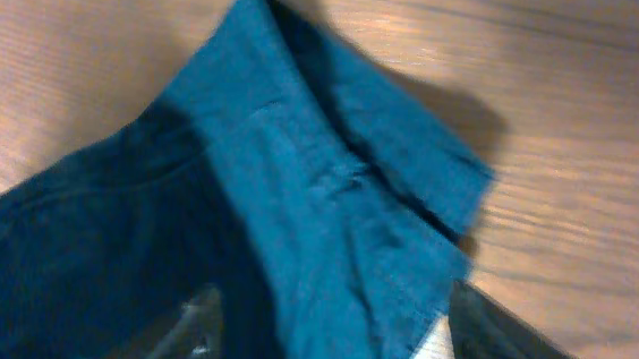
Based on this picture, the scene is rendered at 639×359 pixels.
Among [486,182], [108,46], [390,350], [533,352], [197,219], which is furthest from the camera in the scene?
[108,46]

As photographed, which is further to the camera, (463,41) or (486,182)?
(463,41)

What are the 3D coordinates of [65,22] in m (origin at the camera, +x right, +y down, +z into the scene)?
(-0.200, -0.124, 0.293)

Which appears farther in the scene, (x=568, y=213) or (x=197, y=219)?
(x=197, y=219)

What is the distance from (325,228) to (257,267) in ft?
0.19

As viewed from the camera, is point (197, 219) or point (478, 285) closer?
point (478, 285)

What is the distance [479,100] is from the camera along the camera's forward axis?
218 mm

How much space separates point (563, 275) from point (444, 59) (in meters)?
0.15

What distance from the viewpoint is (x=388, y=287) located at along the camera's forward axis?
0.684 ft

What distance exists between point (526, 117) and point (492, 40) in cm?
5.0

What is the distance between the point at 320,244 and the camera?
9.12 inches

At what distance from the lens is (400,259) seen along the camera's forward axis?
0.20 metres

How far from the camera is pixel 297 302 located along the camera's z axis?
0.24m

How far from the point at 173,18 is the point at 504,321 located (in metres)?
0.28

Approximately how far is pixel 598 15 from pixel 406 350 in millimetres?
219

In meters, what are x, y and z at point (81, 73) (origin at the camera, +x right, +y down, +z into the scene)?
(-0.188, -0.084, 0.293)

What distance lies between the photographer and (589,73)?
20.2cm

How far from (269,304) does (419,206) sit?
121 mm

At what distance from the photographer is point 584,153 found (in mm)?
206

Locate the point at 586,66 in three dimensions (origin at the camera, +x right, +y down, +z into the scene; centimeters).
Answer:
(15.2, -6.5, 20.2)

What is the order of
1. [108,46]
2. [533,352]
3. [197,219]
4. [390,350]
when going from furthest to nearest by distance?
1. [108,46]
2. [197,219]
3. [390,350]
4. [533,352]

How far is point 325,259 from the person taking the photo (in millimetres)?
229

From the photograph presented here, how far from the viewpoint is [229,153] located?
0.815 feet
